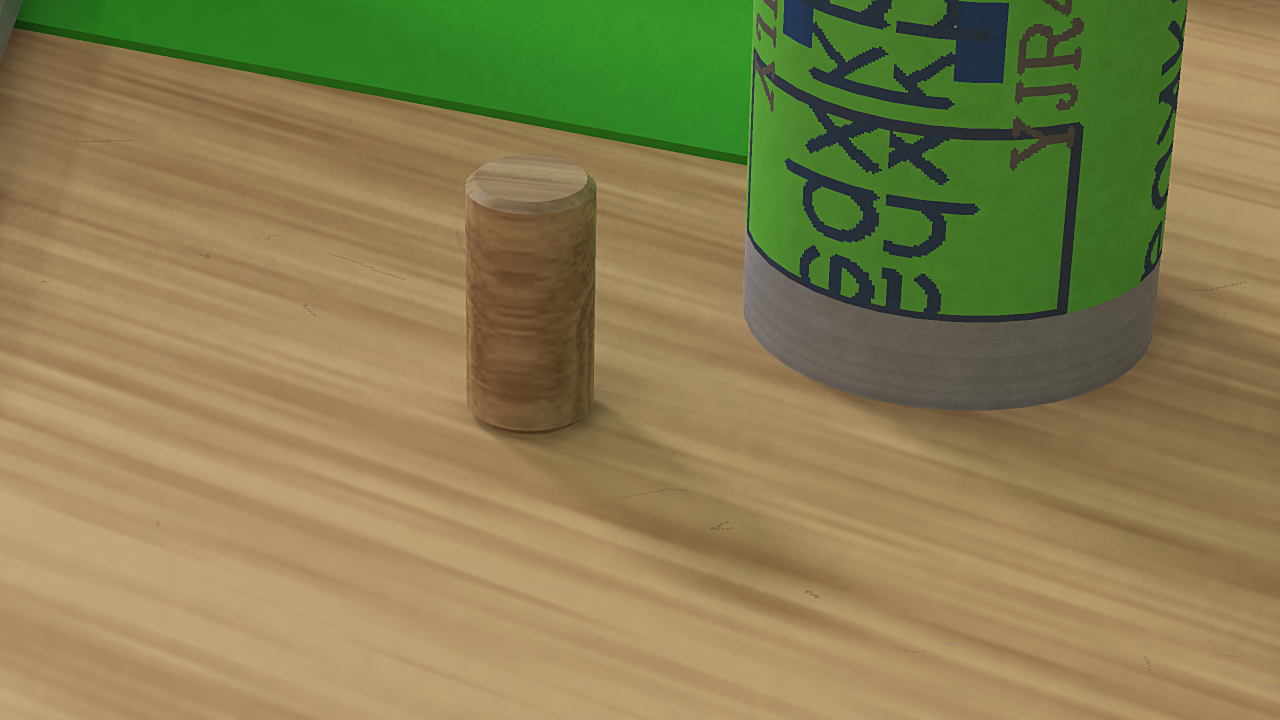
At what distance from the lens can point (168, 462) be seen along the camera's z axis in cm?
47.9

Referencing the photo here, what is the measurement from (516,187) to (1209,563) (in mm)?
112

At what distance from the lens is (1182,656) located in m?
0.438

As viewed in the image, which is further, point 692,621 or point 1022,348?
point 1022,348

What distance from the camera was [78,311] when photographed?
521mm

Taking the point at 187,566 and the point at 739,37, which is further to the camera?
the point at 739,37

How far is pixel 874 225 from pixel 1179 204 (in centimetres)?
9.6

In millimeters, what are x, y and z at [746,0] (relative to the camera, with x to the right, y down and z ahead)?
(21, -70, 638)

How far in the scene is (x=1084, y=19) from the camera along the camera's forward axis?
18.53 inches

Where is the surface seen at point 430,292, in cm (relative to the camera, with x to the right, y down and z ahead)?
(-3.4, -1.1, 52.9)

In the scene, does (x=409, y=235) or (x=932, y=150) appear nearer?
(x=932, y=150)

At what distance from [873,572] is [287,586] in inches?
3.17

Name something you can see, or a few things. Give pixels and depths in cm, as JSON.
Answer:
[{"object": "cylinder", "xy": [530, 293], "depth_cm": 47.6}]

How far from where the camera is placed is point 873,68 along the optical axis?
0.476m

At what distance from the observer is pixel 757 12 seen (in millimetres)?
497

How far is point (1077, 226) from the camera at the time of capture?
487 mm

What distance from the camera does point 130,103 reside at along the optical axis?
0.593 m

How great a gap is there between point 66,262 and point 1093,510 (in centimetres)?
17.5
